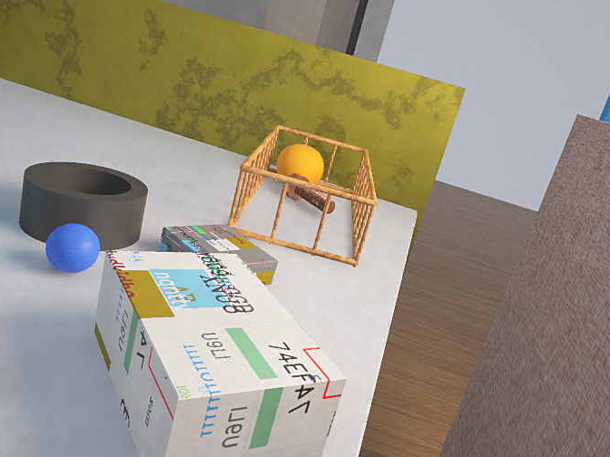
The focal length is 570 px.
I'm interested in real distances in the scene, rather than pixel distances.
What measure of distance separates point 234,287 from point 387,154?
629 millimetres

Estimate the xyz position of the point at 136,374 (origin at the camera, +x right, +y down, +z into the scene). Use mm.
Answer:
(-91, 79, 312)

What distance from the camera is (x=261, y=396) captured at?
283 millimetres

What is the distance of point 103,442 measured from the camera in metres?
0.306

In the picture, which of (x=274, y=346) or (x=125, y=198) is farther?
(x=125, y=198)

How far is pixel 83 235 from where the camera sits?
17.87 inches

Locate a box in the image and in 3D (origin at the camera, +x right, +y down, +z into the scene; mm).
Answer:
(211, 359), at (-48, 67, 293)

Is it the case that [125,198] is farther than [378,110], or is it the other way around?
[378,110]

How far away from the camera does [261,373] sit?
29.3cm

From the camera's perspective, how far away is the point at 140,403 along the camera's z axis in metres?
0.304

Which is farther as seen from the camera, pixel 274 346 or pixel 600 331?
pixel 600 331

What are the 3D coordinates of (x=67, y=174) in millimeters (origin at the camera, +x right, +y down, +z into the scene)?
(-231, -53, 565)

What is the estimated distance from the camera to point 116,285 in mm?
355

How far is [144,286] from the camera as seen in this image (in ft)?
1.143

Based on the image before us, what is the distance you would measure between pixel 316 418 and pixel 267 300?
0.291 feet

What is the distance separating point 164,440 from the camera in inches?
10.64

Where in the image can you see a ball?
[73,247]

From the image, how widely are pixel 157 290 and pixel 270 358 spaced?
0.286 feet

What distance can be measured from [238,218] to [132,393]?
374 mm

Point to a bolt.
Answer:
[308,194]
